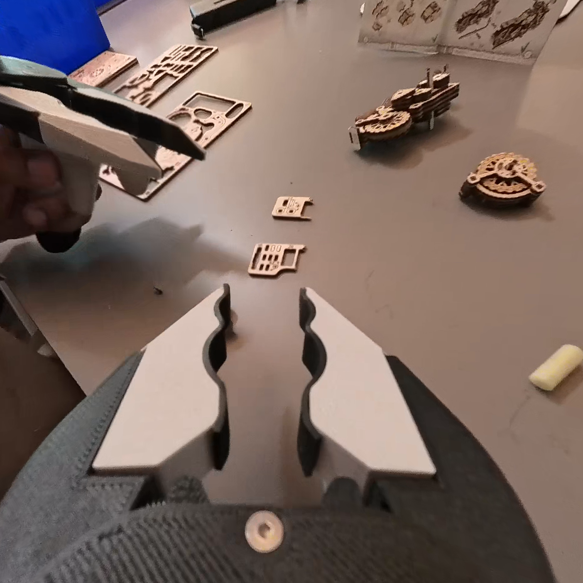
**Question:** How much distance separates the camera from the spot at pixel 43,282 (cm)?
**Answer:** 25.3 centimeters

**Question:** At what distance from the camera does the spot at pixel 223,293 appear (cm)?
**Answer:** 12.1 centimeters

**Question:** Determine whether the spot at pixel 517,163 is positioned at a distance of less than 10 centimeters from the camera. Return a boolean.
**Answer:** false

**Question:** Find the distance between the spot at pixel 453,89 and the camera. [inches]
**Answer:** 10.6 inches

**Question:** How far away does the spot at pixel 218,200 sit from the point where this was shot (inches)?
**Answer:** 11.0 inches

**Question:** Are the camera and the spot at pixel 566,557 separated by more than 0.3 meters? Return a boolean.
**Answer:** false

